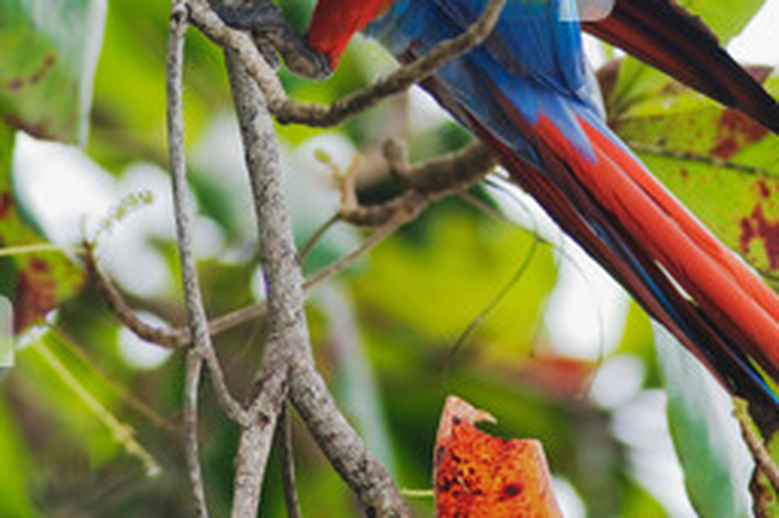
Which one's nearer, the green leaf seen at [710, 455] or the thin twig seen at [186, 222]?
thin twig
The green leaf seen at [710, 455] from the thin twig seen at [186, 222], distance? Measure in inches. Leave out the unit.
16
